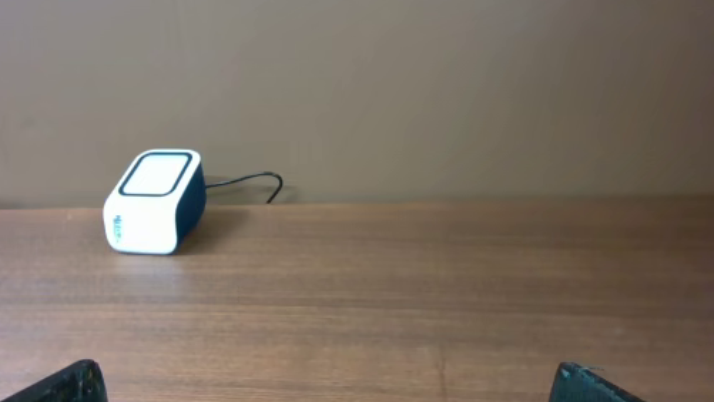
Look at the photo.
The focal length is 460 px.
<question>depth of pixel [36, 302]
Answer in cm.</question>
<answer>about 43.1 cm</answer>
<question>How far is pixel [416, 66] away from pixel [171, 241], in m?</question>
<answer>about 0.357 m</answer>
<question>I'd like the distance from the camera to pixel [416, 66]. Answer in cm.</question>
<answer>about 57.6 cm</answer>
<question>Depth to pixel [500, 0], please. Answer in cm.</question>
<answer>about 54.6 cm</answer>
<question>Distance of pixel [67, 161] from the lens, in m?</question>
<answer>about 0.631 m</answer>
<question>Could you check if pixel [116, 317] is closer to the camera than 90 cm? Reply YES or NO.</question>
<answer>YES</answer>
